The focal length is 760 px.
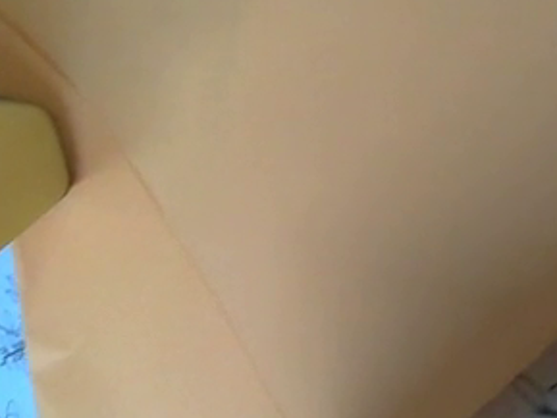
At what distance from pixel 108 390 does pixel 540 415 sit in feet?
0.243

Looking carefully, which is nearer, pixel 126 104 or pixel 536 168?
pixel 536 168

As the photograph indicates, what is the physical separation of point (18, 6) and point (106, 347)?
2.28 inches

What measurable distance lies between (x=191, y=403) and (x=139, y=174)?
35 mm

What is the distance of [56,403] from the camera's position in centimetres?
13.9

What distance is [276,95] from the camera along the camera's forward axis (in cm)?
9.3

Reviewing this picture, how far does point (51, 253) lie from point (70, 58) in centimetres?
3.4

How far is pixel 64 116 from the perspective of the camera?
0.400ft

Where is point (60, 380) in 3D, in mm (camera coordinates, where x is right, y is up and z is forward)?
(-40, -31, 136)

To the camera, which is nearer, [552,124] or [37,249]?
[552,124]

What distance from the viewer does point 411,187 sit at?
81 millimetres

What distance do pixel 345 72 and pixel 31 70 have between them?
0.063m

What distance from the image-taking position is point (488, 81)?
74mm

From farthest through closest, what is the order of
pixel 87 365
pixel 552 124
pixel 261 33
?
1. pixel 87 365
2. pixel 261 33
3. pixel 552 124

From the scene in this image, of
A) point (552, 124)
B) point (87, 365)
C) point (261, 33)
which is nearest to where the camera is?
point (552, 124)

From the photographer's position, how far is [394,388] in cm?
8.7

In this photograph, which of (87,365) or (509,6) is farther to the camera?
(87,365)

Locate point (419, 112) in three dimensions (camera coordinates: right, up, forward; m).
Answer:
(0.015, 0.010, 0.079)

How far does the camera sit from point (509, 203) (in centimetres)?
7.4

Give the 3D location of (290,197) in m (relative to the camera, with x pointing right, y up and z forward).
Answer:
(0.001, 0.001, 0.093)

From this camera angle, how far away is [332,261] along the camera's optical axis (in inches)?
3.52

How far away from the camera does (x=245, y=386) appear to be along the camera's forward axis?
0.340ft

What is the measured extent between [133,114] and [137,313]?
0.031m
